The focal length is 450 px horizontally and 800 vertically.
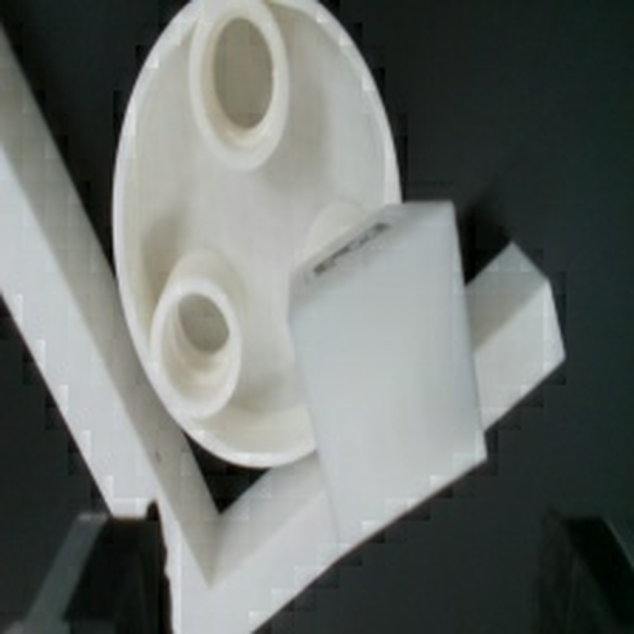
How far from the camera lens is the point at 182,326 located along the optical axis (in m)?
0.187

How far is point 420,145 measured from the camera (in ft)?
0.613

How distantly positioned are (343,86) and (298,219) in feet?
0.114

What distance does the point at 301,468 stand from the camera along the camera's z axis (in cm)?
19.7

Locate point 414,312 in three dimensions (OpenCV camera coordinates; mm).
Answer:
(19, 0, 92)

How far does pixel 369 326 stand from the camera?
0.091 metres

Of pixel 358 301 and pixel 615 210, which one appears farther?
pixel 615 210

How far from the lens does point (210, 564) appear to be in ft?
0.636

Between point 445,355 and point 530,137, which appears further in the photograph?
point 530,137

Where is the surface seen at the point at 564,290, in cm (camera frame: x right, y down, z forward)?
(11.1, -0.6, 20.6)

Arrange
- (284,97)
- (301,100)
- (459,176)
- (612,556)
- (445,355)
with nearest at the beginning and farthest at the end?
(612,556)
(445,355)
(284,97)
(301,100)
(459,176)

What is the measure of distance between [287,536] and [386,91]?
11.0cm

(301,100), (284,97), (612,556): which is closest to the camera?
(612,556)

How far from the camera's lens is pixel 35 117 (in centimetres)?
16.8

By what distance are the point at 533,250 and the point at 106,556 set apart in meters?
0.186

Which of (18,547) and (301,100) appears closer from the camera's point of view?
(301,100)

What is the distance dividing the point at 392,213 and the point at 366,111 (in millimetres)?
55

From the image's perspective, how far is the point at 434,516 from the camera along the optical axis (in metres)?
0.225

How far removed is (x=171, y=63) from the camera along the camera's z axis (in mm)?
152

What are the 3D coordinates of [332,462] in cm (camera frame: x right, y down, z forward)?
(0.2, 1.8, 9.7)

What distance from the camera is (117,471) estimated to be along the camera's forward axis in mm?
173

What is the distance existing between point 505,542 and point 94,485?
20.2 cm

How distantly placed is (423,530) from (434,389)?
0.144 m
